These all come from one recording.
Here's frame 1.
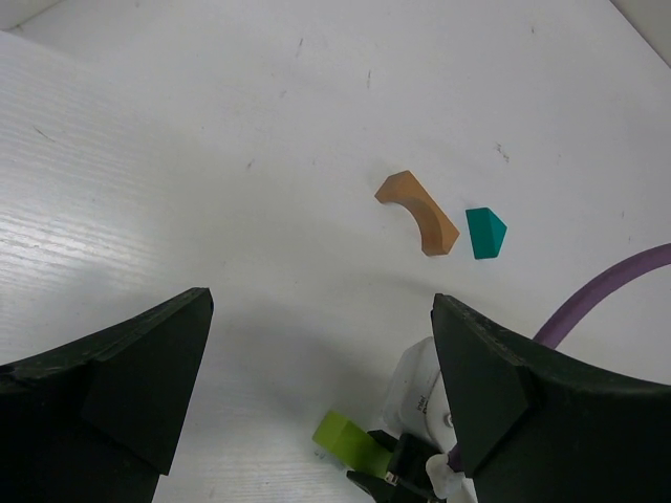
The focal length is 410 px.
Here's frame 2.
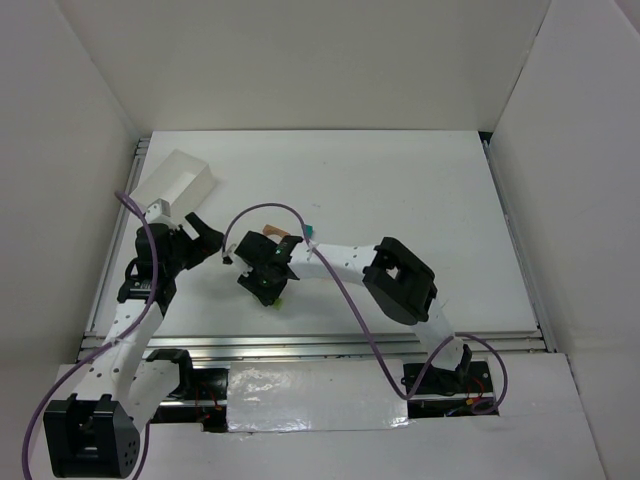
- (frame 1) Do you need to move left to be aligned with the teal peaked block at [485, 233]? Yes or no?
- no
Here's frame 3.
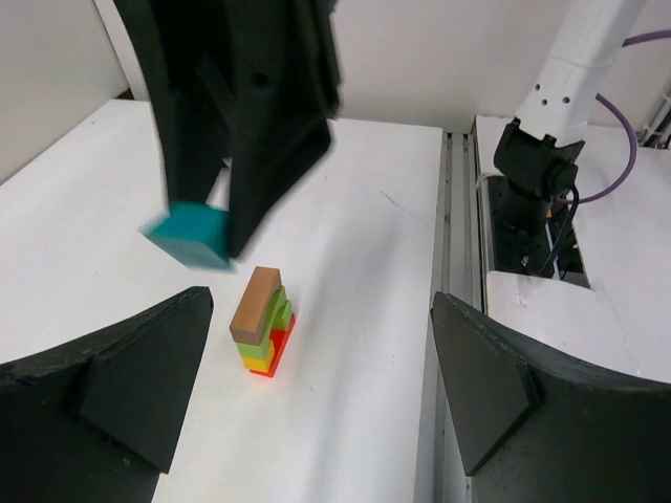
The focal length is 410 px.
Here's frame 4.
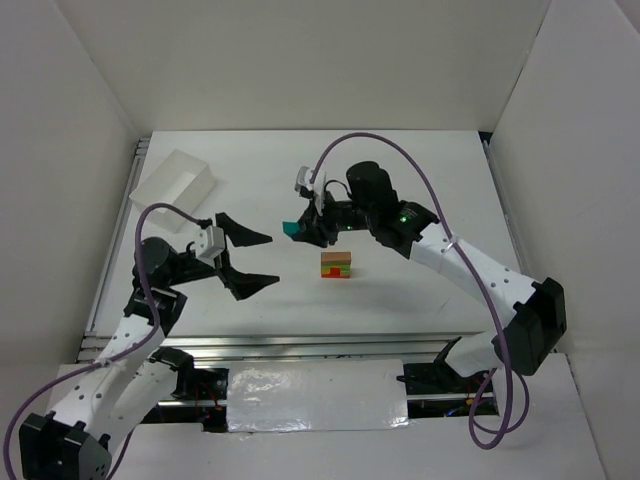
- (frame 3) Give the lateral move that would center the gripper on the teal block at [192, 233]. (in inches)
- 2.2 inches to the left, roughly.
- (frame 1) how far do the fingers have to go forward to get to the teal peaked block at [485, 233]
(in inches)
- About 6.9 inches, forward only.
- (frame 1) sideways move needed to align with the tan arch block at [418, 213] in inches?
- 3.0 inches to the right.
